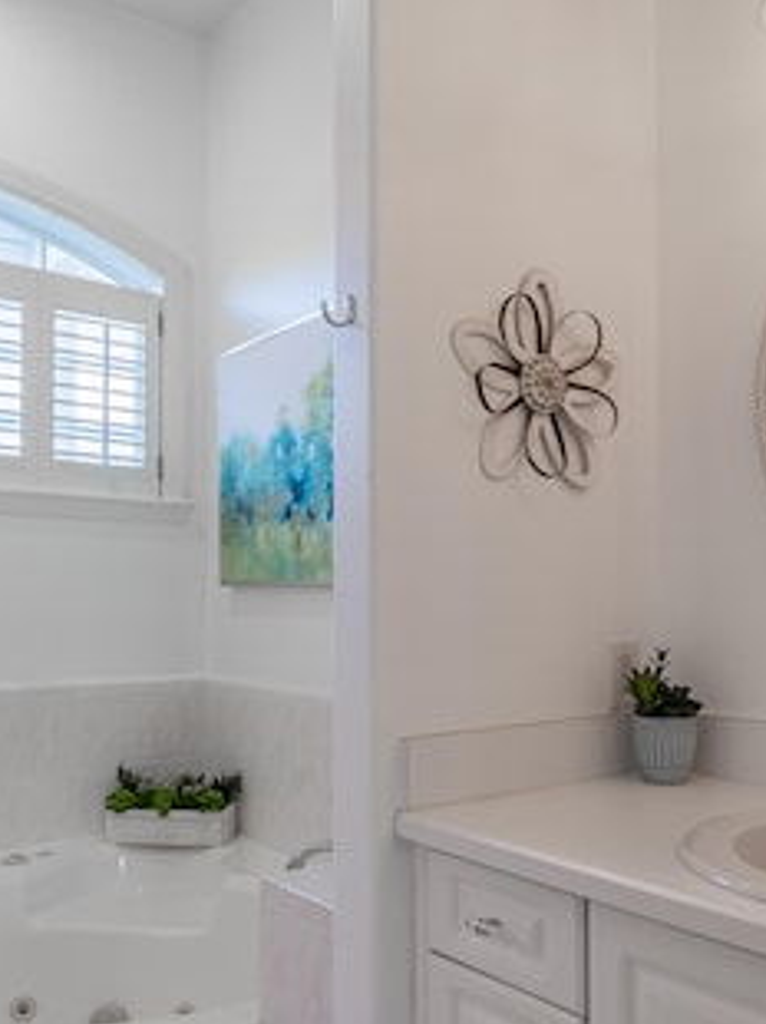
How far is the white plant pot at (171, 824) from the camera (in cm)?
275.6
